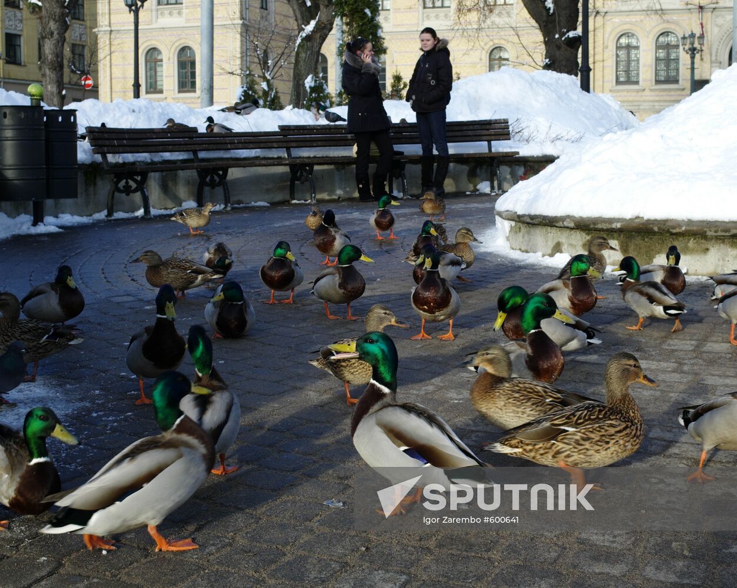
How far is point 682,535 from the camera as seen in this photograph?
12.2 ft

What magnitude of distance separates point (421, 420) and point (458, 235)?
635 centimetres

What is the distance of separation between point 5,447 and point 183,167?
12102mm

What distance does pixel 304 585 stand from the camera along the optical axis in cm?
337

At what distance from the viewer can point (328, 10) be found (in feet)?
79.9

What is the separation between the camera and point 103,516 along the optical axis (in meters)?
3.39

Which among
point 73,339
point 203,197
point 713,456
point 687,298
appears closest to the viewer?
point 713,456

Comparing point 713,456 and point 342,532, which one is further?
point 713,456

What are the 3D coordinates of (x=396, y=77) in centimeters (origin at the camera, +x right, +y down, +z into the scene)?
(116, -890, 3891)

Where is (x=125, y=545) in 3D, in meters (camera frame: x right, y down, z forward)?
(-0.96, 0.99, 3.73)

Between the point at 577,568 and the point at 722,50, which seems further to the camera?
the point at 722,50

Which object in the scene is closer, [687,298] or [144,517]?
[144,517]

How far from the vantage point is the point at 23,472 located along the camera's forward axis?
12.7 ft

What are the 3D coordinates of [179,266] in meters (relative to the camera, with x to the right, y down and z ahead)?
(-1.72, -0.25, 8.59)

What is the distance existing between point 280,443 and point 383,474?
1099 millimetres

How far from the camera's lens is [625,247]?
9945mm

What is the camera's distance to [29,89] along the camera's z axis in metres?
12.9

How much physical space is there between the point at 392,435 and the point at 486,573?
679mm

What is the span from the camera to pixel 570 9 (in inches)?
1024

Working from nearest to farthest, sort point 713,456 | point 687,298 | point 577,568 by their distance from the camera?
point 577,568 → point 713,456 → point 687,298

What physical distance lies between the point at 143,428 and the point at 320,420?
97cm

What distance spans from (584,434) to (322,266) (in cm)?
652

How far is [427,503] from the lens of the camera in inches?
160
